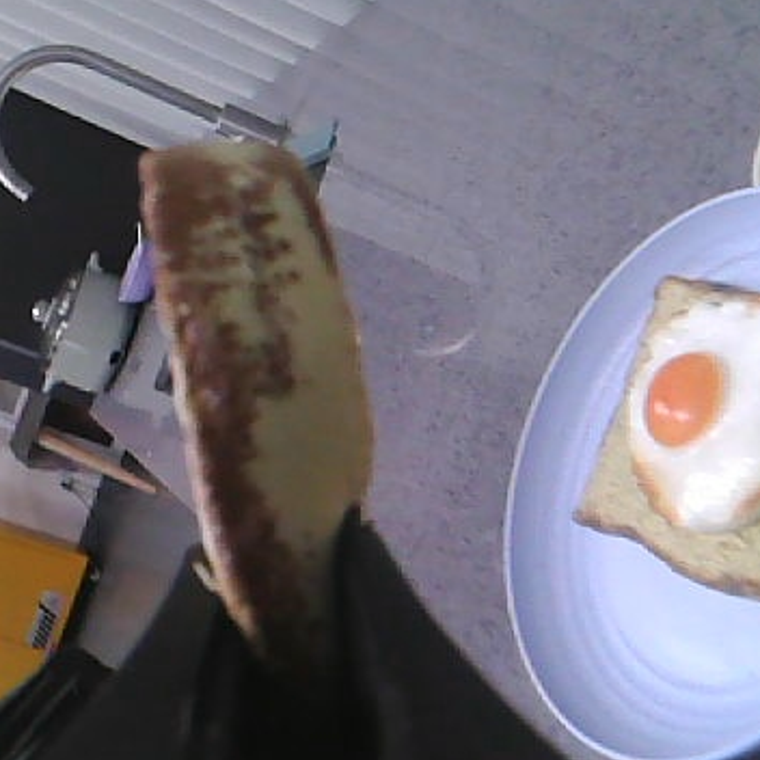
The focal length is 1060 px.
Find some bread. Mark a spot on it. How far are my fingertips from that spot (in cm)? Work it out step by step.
Where the fingertips would meet: at (294, 620), depth ≈ 11.7 cm
Bread: at (253, 305), depth ≈ 10.3 cm
Ahead = object depth − fingertip depth = 10.3 − 11.7 = -1.4 cm
Right of the fingertips ≈ -0.4 cm
Down from the fingertips ≈ -3.4 cm
Distance = √(ahead² + right² + down²) = √((-1.4)² + (-0.4)² + (-3.4)²) = 3.7 cm
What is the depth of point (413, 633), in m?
0.089
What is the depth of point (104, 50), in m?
1.670
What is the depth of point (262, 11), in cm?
134.7
